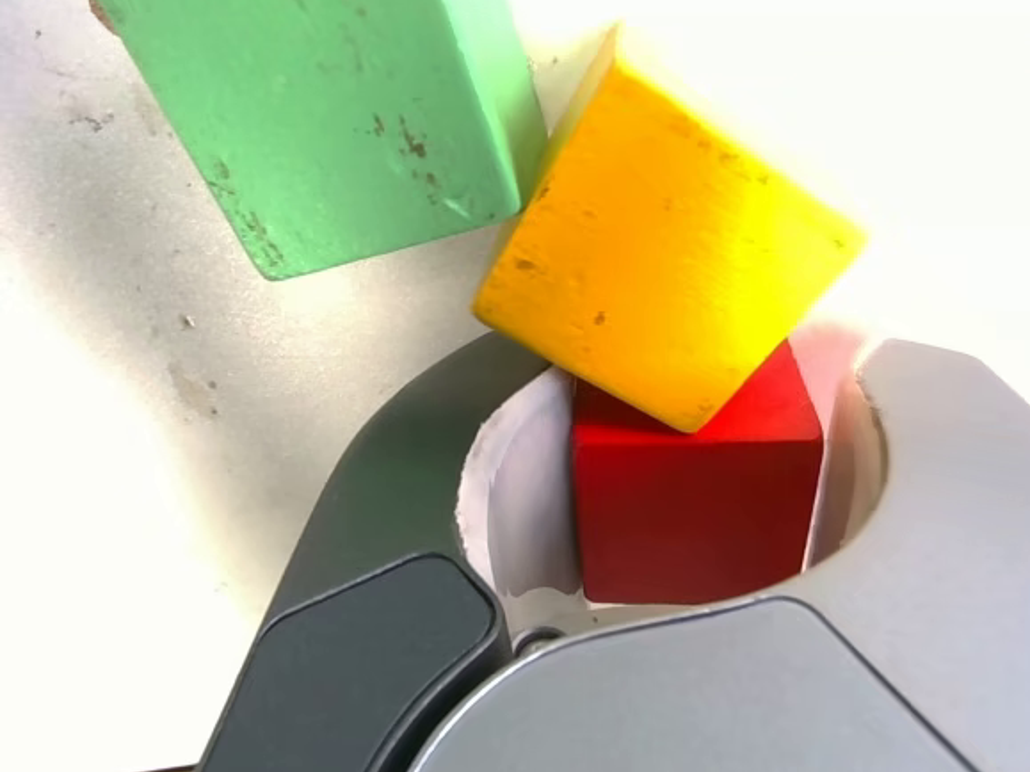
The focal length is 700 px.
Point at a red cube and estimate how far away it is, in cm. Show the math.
Pixel: (698, 495)
Edge pixels: (574, 507), (820, 458)
Apparent size = √((820 − 574)² + (507 − 458)²) = 251 px
Physical size ≈ 4.0 cm
Depth = focal length × physical size / apparent size = 700 × 4.0 / 251 = 11.2 cm
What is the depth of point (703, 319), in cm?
9.7
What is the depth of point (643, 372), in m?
0.103
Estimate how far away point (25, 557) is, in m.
0.201
